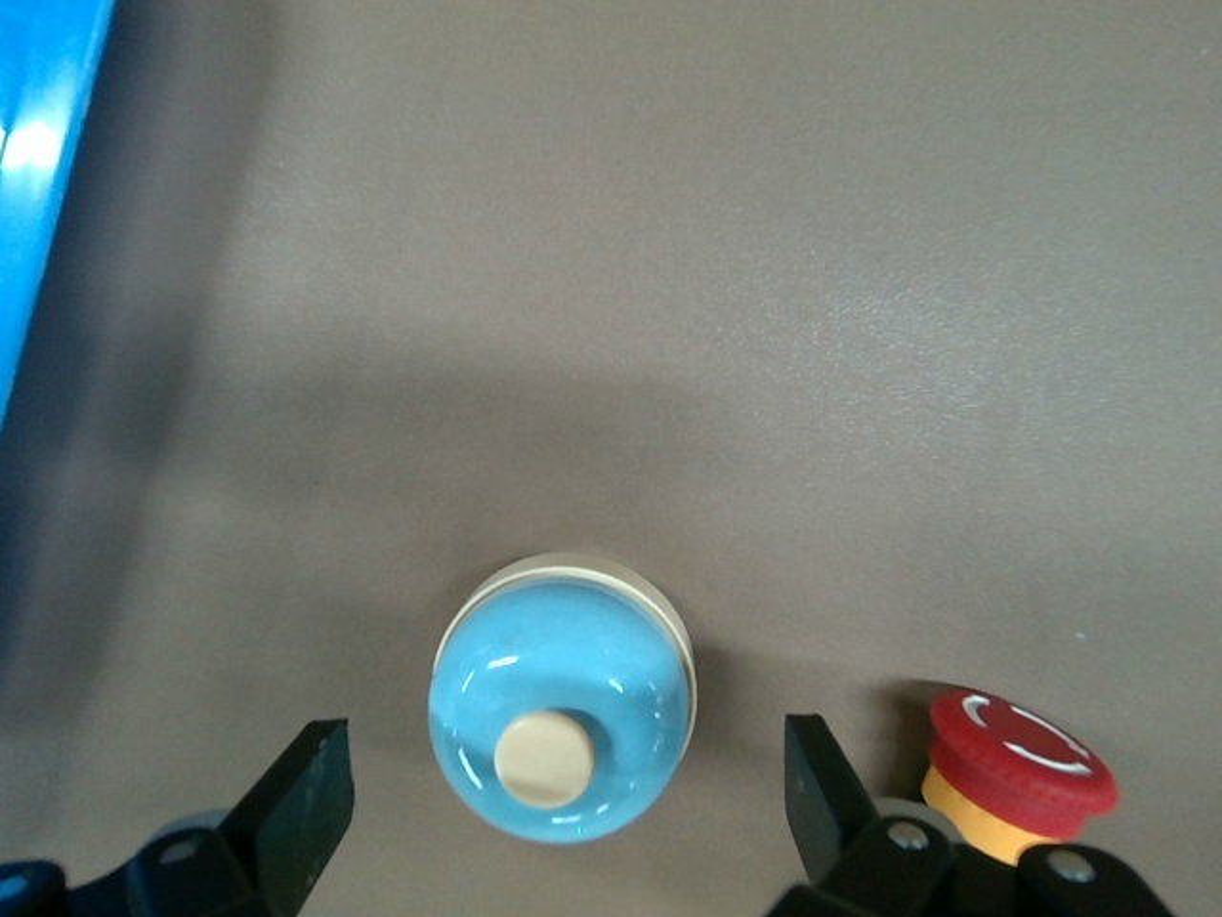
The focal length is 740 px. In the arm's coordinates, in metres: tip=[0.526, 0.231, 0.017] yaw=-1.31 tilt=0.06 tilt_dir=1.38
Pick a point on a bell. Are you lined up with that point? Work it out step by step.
Bell: pixel (562, 711)
Going straight down, the gripper lands at: (566, 730)
Error right in the picture ≈ 0.001 m
Error up in the picture ≈ 0.012 m
Picture right, in the arm's axes = (cos(yaw), sin(yaw)) = (cos(-1.31), sin(-1.31)) = (0.258, -0.966)
Picture up, in the arm's axes = (-sin(yaw), cos(yaw)) = (0.966, 0.258)
Move = error right × picture right + error up × picture up = 0.001 × (0.258, -0.966) + 0.012 × (0.966, 0.258) = (0.012, 0.002) m
Target = tip + move = (0.526, 0.231) + (0.012, 0.002) = (0.538, 0.233) m
Length of the move = √(0.012² + 0.002²) = 0.012 m
Lined up (within 0.02 m)? 0.012 < 0.02, so yes
